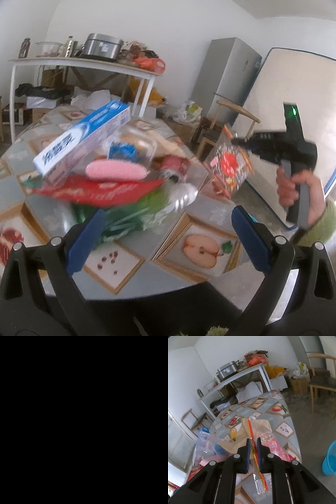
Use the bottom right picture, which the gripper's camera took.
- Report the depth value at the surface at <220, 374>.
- Looks like 881 mm.
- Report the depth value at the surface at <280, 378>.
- Looks like 1414 mm.
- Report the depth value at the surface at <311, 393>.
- Looks like 663 mm.
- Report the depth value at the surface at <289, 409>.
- Looks like 1054 mm.
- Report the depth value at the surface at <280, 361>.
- Looks like 1501 mm.
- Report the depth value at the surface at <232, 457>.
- Looks like 74 mm.
